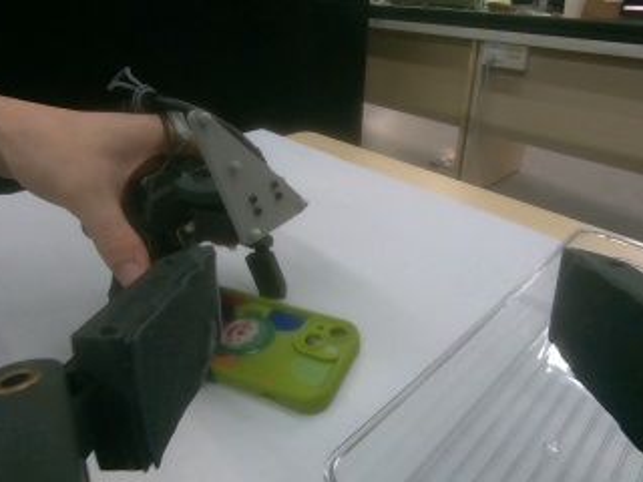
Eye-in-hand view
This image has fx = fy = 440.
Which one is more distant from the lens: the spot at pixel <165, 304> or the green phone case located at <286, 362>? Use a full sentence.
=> Between the spot at pixel <165, 304> and the green phone case located at <286, 362>, the object deeper in the scene is the green phone case located at <286, 362>.
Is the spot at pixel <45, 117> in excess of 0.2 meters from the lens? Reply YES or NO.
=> YES.
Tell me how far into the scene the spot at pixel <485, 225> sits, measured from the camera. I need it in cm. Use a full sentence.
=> Measured from the camera, the spot at pixel <485, 225> is 45.3 centimeters away.
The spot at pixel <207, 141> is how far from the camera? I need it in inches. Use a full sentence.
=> The spot at pixel <207, 141> appears at a camera distance of 8.8 inches.
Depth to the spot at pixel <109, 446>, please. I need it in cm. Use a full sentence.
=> The spot at pixel <109, 446> appears at a camera distance of 6.8 centimeters.
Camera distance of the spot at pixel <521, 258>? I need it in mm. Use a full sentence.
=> The spot at pixel <521, 258> lies at roughly 399 millimeters from the camera.
